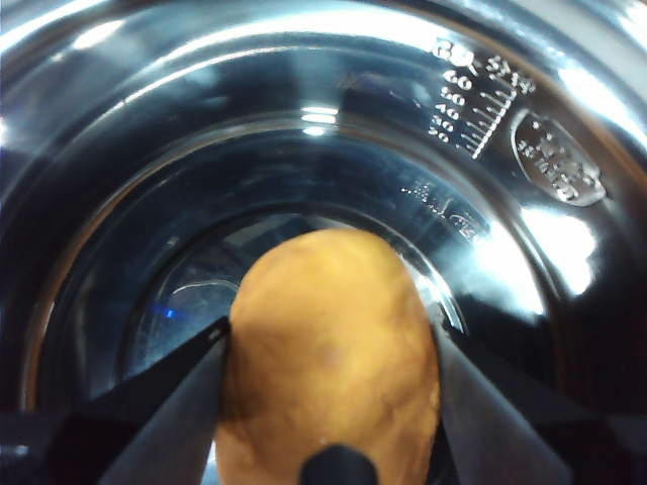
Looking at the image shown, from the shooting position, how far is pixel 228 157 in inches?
6.05

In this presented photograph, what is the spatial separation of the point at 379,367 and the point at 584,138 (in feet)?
0.229

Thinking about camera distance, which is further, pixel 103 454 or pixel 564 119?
pixel 564 119

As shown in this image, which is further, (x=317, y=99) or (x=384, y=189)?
(x=384, y=189)

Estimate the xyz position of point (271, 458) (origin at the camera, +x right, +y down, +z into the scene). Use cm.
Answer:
(-1.3, 4.7, 10.0)

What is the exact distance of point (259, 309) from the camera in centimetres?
11.1

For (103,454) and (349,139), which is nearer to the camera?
(103,454)

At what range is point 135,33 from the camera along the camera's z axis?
0.359ft

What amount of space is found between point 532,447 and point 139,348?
0.145m

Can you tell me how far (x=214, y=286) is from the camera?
179 millimetres

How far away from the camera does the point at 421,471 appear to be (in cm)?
10.8

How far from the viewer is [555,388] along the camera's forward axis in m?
0.130

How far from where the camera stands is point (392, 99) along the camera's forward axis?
0.413 ft

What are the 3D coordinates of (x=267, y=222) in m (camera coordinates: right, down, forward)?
(-0.025, -0.007, 0.174)

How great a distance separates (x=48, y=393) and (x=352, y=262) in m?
0.123

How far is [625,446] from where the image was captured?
2.38 inches

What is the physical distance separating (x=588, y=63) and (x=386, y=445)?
9.0 centimetres

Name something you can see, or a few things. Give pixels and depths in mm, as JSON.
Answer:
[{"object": "adjacent oval stamp", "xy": [558, 158], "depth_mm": 112}, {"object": "potato", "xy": [333, 354], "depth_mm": 101}]
